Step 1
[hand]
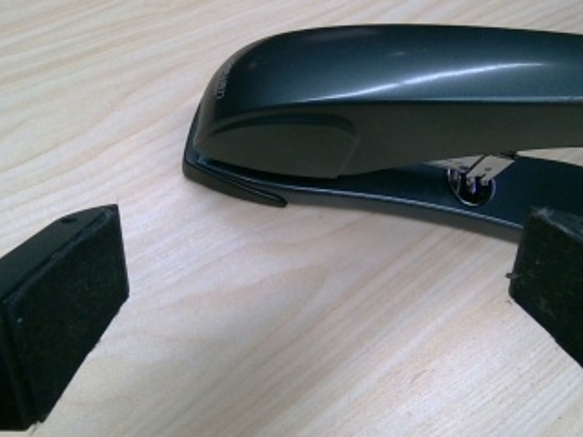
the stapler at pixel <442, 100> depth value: 124 millimetres.
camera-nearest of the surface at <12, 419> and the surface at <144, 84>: The surface at <12, 419>.
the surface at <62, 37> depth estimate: 215 millimetres.
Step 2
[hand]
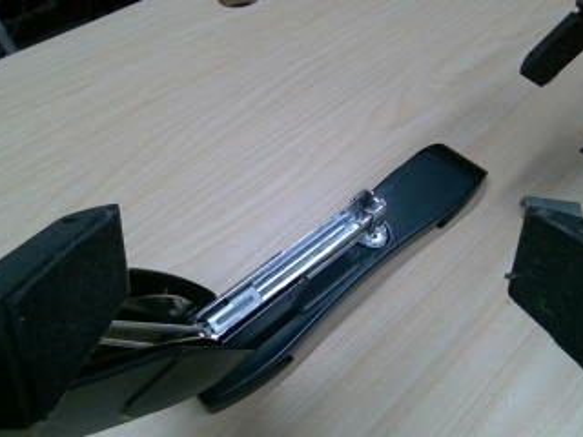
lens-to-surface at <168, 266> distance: 258 millimetres.
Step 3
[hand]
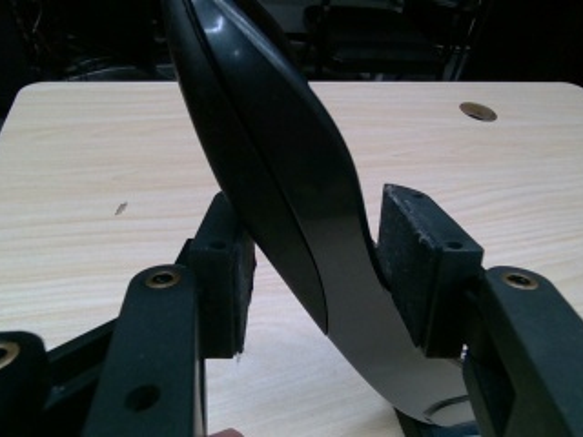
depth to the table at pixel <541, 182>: 423 millimetres.
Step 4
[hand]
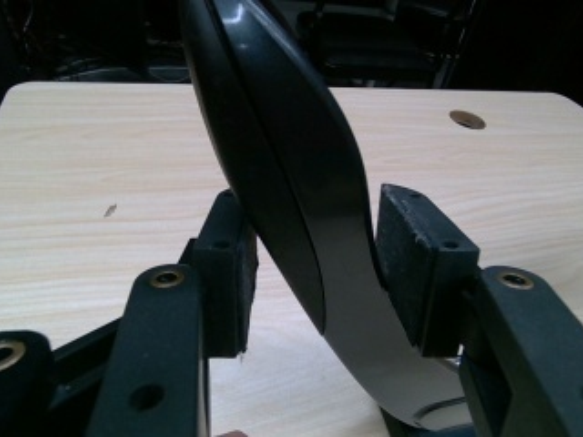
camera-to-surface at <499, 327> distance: 64 millimetres.
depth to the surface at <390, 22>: 1487 millimetres.
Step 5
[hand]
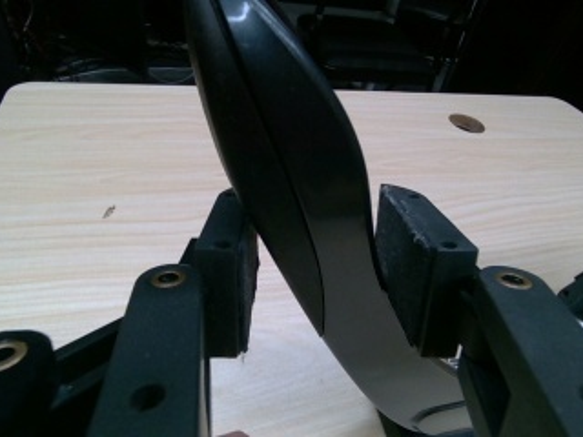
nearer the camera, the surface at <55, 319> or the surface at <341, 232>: The surface at <341, 232>.
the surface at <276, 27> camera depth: 66 millimetres.
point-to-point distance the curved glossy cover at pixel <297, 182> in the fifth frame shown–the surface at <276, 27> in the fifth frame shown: 28 millimetres.
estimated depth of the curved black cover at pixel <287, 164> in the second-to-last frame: 75 millimetres.
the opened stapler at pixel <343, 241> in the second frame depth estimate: 222 millimetres.
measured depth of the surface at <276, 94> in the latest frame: 69 millimetres.
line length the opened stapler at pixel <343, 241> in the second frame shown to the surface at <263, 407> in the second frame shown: 98 millimetres.
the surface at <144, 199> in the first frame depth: 184 millimetres.
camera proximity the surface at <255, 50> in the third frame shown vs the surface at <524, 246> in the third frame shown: The surface at <255, 50> in the third frame shown.
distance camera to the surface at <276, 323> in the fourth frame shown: 267 millimetres.
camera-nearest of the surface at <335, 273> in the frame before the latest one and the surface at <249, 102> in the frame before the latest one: The surface at <249, 102> in the frame before the latest one.
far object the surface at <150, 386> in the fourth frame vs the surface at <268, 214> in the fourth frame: The surface at <268, 214> in the fourth frame.
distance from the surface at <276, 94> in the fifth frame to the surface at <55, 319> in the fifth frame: 243 millimetres.
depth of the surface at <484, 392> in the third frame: 68 millimetres.
